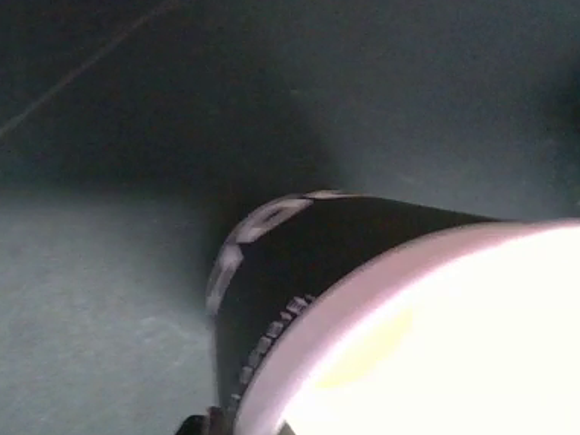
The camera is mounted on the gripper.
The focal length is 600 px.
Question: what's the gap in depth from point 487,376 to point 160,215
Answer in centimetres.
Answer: 5.0 centimeters

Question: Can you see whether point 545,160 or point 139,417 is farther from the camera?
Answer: Point 545,160

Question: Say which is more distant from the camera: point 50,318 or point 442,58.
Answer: Point 442,58

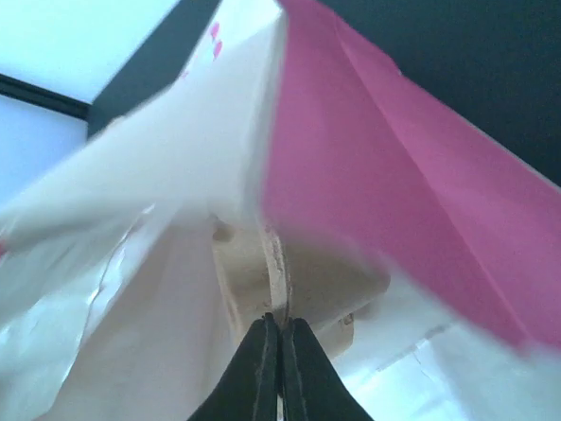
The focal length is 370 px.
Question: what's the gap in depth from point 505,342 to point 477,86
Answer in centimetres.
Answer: 3.8 centimeters

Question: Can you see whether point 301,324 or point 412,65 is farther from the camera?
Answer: Point 412,65

